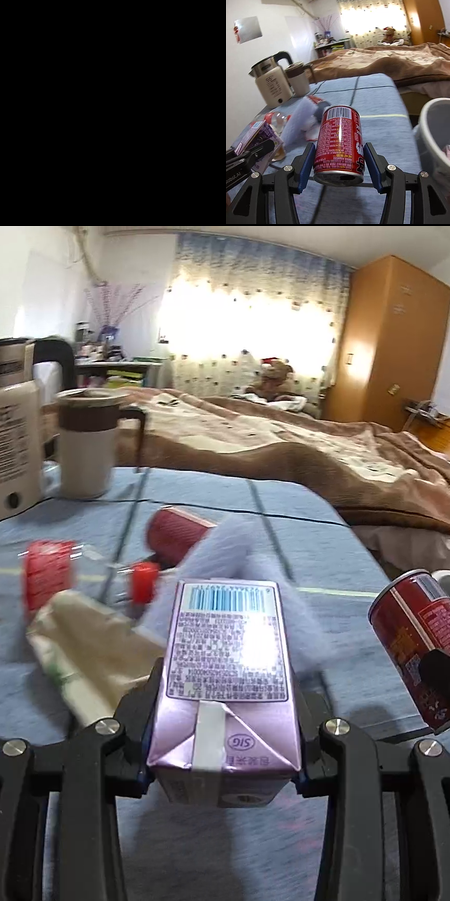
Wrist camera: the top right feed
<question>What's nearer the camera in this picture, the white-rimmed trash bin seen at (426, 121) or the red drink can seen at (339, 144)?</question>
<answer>That would be the red drink can.</answer>
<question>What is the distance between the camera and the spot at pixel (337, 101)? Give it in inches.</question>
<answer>It's roughly 13.7 in from the lens.</answer>
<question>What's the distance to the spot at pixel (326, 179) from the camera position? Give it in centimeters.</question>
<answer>It's roughly 9.0 cm from the lens.</answer>
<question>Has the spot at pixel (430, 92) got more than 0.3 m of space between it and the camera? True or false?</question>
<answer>true</answer>
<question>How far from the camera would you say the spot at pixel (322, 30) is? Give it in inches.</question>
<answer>Approximately 90.6 in.</answer>
